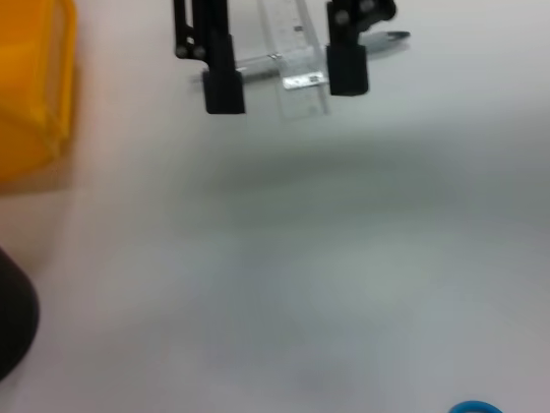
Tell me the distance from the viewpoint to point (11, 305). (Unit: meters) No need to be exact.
~0.31 m

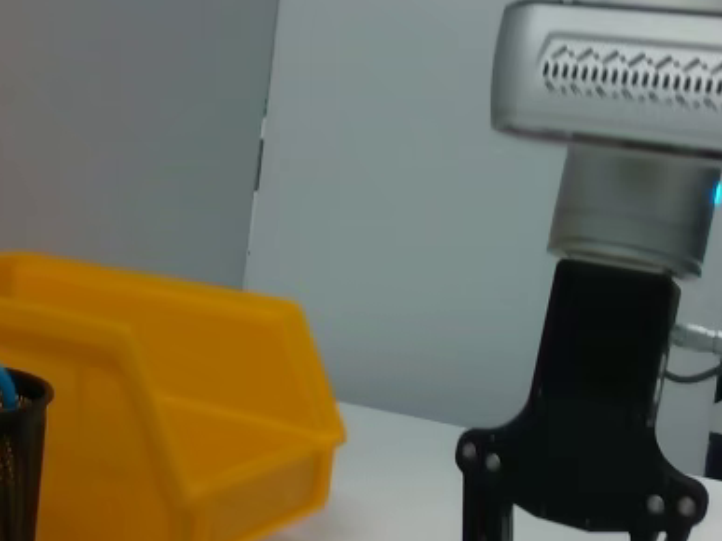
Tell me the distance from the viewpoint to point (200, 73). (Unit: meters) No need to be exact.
~0.85 m

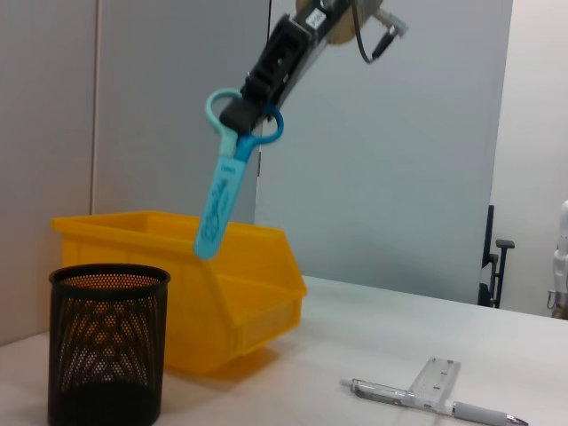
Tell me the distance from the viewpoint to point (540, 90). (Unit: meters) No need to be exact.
~2.49 m

